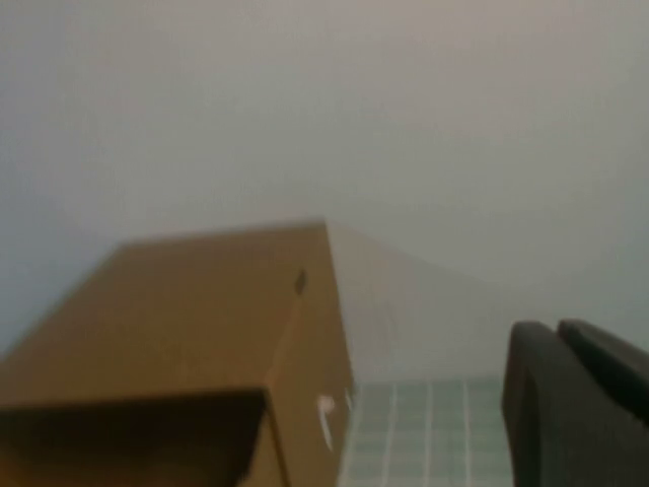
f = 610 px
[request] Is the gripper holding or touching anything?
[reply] The gripper doesn't appear to be holding anything in view.
[request] Am I right that the point at (522, 407) is closer to the camera than the point at (183, 158), or not?
[reply] yes
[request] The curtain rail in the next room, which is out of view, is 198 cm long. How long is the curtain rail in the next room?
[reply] 198 cm
[request] At what distance from the camera does the point at (483, 352) appear, in m? Just the number.
[reply] 0.841
[request] Camera distance of the box @ (183, 316), in m? Just the number.
[reply] 0.621
[request] Can you measure the point at (640, 437) to the box @ (183, 316), in m? Just the number.
[reply] 0.574
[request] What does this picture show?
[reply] It shows a brown box-like object beside a tiled-looking surface, with a pale wall behind and dark gripper fingers at the right edge.
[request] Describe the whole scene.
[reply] A brown, box-like object with a dark opening stands at the lower left in front of a plain pale wall. To its right is a greenish-grey surface with a grid of light lines, like tiles. Dark, blurry gripper fingers come in at the lower right edge.
